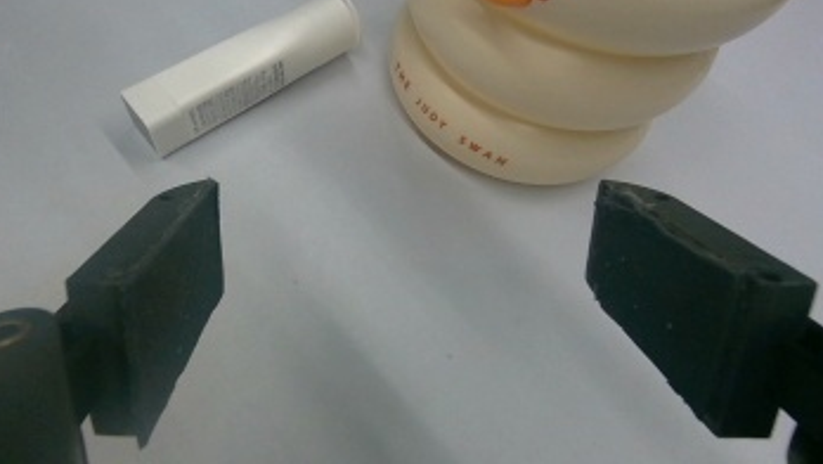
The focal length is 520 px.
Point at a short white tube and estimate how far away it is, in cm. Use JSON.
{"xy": [183, 102], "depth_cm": 16.4}
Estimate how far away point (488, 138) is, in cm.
16.5
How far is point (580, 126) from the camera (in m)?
0.151
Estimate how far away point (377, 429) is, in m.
0.140
